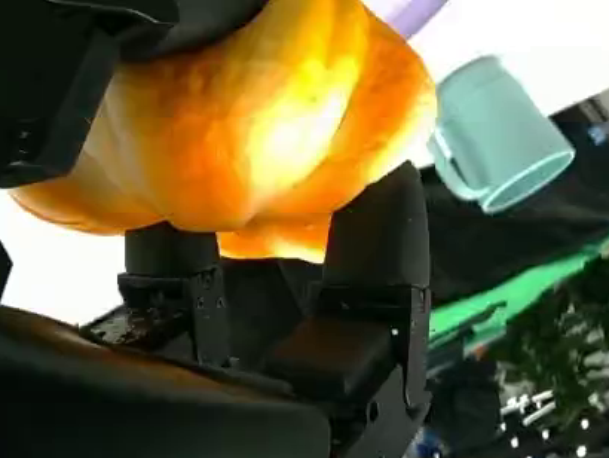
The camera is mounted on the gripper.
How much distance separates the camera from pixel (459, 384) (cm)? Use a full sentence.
Pixel (459, 384) lies at roughly 325.2 centimetres from the camera.

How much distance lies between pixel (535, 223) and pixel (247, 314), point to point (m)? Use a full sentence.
Taking depth into account, pixel (535, 223) and pixel (247, 314) are 0.482 metres apart.

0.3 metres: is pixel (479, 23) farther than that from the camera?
yes

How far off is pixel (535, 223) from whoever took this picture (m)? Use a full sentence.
Pixel (535, 223) lies at roughly 0.920 metres from the camera.

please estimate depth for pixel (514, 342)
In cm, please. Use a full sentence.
Measured from the camera, pixel (514, 342) is 383.8 centimetres away.

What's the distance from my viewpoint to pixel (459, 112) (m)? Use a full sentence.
The distance from the camera to pixel (459, 112) is 0.421 metres.

